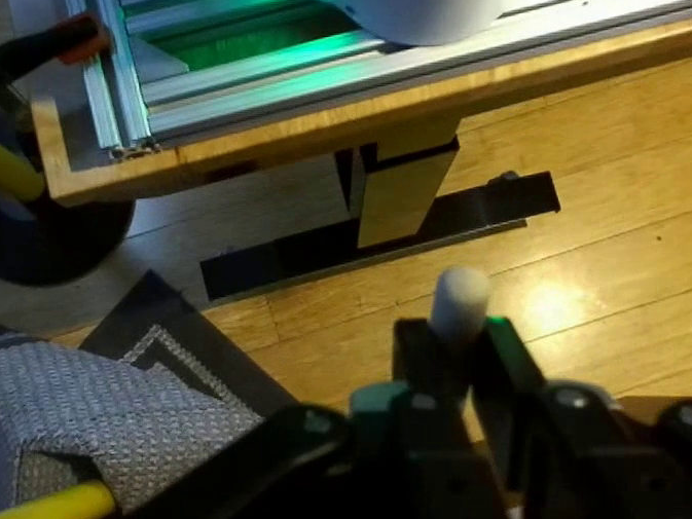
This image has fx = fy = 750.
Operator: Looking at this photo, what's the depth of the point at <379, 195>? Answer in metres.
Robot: 0.887 metres.
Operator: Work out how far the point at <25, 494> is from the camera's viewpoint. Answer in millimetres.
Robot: 1169 millimetres.
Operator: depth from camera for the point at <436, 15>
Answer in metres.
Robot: 0.497 metres.
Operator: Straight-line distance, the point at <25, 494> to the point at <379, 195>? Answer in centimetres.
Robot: 76.5 centimetres.
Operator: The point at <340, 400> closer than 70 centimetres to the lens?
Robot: No.
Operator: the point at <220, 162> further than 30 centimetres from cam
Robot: Yes.
